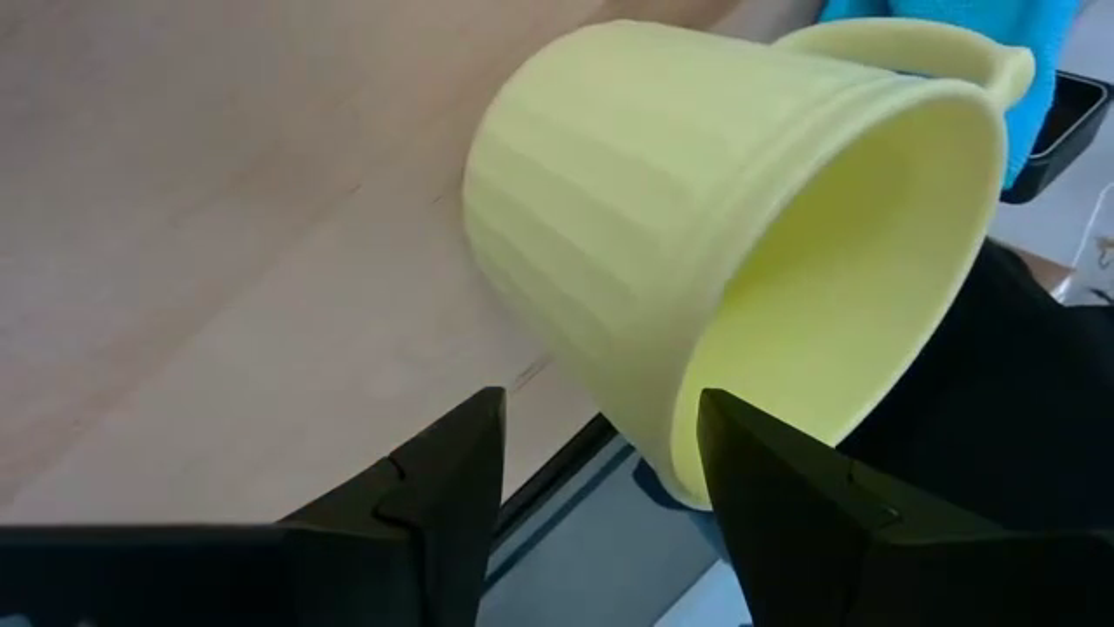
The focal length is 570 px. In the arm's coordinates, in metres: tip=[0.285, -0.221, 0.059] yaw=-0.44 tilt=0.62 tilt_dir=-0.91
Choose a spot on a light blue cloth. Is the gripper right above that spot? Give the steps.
Light blue cloth: pixel (1031, 28)
Spot straight below the gripper: (455, 258)
Gap right in the image ≈ 0.191 m
Gap up in the image ≈ 0.050 m
Image right, in the arm's axes = (cos(yaw), sin(yaw)) = (cos(-0.44), sin(-0.44)) = (0.905, -0.426)
Image up, in the arm's axes = (-sin(yaw), cos(yaw)) = (0.426, 0.905)
Move = gap right × image right + gap up × image up = 0.191 × (0.905, -0.426) + 0.050 × (0.426, 0.905) = (0.194, -0.036) m
Target = tip + move = (0.285, -0.221) + (0.194, -0.036) = (0.479, -0.257) m
Length of the move = √(0.194² + (-0.036)²) = 0.197 m
Lined up (within 0.02 m)? 0.197 ≥ 0.02, so no
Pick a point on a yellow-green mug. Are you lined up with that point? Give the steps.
Yellow-green mug: pixel (733, 190)
Spot straight below the gripper: (455, 258)
Gap right in the image ≈ 0.011 m
Gap up in the image ≈ 0.048 m
Image right, in the arm's axes = (cos(yaw), sin(yaw)) = (cos(-0.44), sin(-0.44)) = (0.905, -0.426)
Image up, in the arm's axes = (-sin(yaw), cos(yaw)) = (0.426, 0.905)
Move = gap right × image right + gap up × image up = 0.011 × (0.905, -0.426) + 0.048 × (0.426, 0.905) = (0.030, 0.039) m
Target = tip + move = (0.285, -0.221) + (0.030, 0.039) = (0.315, -0.182) m
Length of the move = √(0.030² + 0.039²) = 0.049 m
Lined up (within 0.02 m)? 0.049 ≥ 0.02, so no
